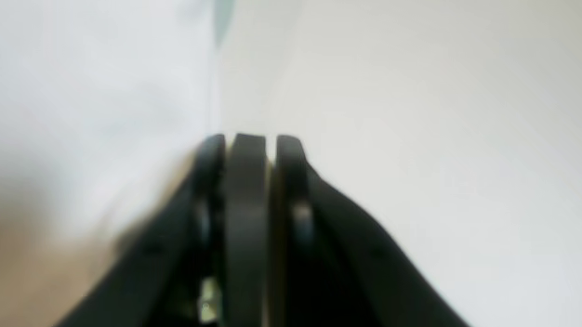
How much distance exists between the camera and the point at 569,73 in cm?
12.8

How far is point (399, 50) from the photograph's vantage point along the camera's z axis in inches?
5.08

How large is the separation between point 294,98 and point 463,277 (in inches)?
2.28

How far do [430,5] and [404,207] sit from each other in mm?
51

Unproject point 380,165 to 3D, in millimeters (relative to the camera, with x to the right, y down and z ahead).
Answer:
(21, 1, 123)

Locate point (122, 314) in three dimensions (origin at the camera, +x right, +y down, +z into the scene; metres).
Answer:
(-0.023, 0.021, 0.068)

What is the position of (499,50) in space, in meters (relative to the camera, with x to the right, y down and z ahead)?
(0.050, -0.027, 0.129)

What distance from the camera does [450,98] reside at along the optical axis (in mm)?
127

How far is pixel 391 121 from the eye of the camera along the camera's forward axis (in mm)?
126

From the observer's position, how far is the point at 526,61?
0.13m

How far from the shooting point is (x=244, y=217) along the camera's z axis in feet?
0.29

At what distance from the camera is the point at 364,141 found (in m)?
0.12

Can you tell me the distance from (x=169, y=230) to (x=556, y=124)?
9.5cm

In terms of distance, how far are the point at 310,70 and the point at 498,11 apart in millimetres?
48

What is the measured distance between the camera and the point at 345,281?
79 mm

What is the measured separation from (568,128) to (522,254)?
0.105ft

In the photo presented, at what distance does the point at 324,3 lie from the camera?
0.430ft

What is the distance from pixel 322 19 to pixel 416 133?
36 millimetres
